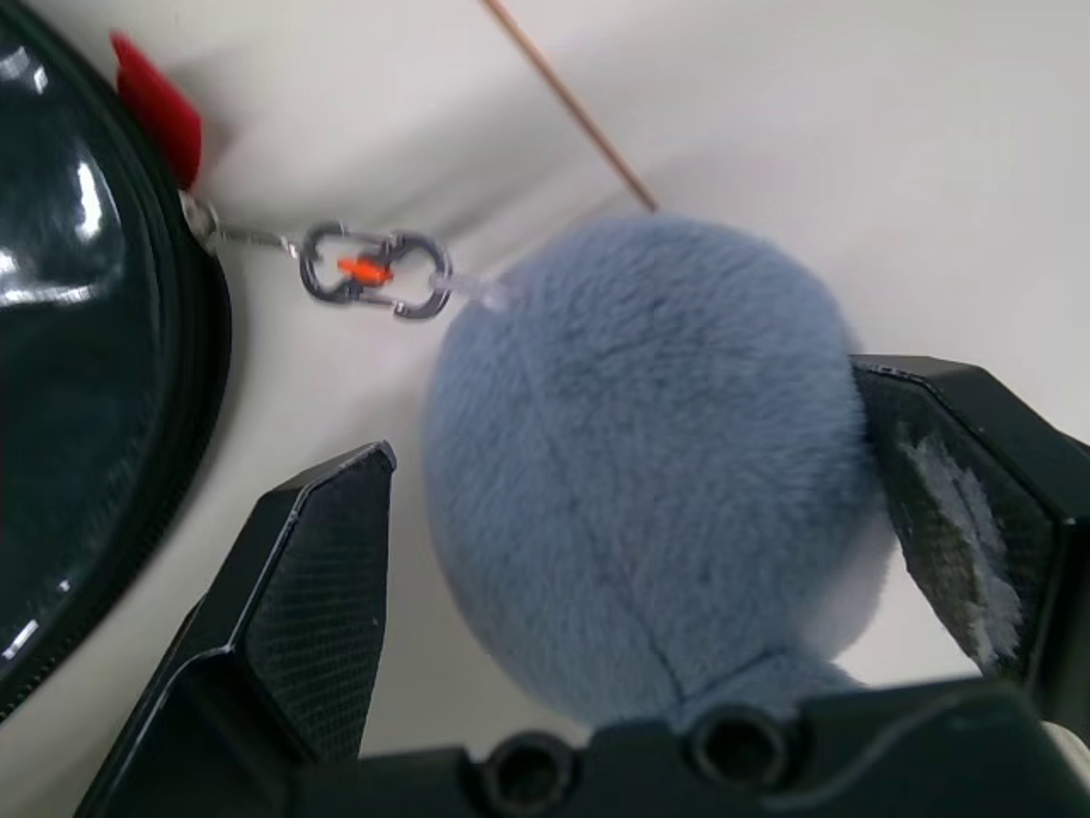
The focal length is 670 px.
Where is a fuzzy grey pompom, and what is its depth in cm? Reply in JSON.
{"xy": [656, 462], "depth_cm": 8.5}
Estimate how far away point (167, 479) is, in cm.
12.0
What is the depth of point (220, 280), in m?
0.13
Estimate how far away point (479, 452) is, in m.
0.09
